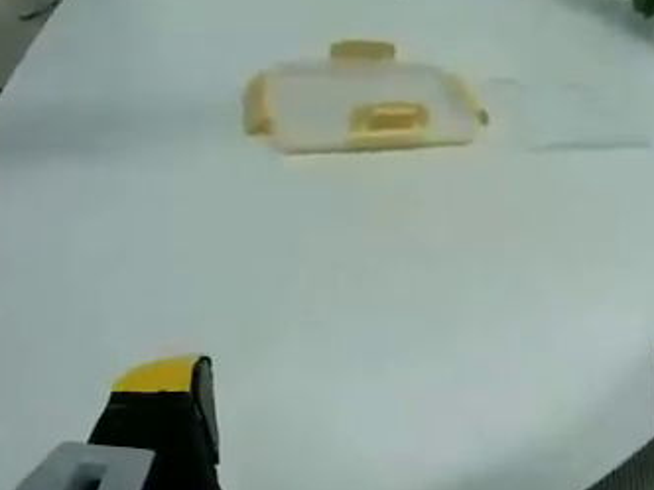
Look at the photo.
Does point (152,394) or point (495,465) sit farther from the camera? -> The more distant is point (495,465).
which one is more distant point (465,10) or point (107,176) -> Point (465,10) lies farther out.
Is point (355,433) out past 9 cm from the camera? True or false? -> True
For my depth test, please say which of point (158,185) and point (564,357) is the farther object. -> Farther: point (158,185)
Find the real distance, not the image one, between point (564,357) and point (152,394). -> Just about 22.2 cm.
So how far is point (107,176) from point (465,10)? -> Approximately 49.9 cm.
